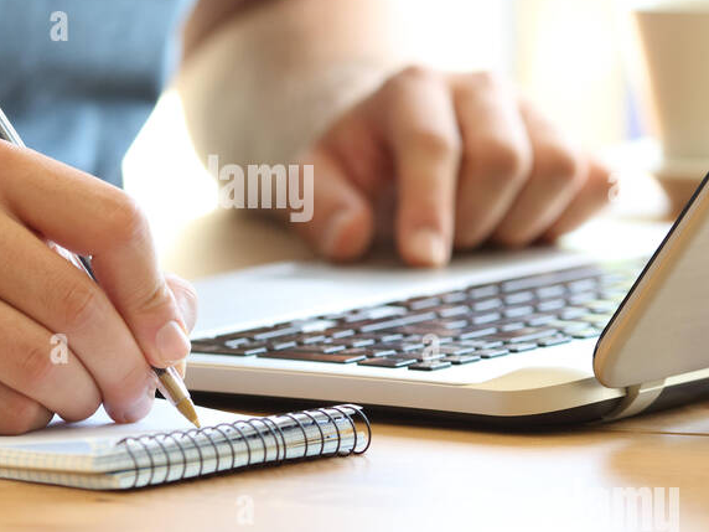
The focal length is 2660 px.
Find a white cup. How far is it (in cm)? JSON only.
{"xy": [707, 66], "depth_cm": 98.9}
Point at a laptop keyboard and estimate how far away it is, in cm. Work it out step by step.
Pixel: (445, 324)
Endpoints: (193, 350), (626, 292)
Size in pixels = √((626 - 193)² + (350 - 292)²) = 437 px
Real size ≈ 12.0 cm
Distance = focal length · real size / size in pixels = 2660 · 12.0 / 437 = 73.0 cm
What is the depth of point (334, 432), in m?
0.63
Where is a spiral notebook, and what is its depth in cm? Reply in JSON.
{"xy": [87, 443], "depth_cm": 61.2}
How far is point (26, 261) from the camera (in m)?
0.62
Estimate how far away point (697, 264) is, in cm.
62.5
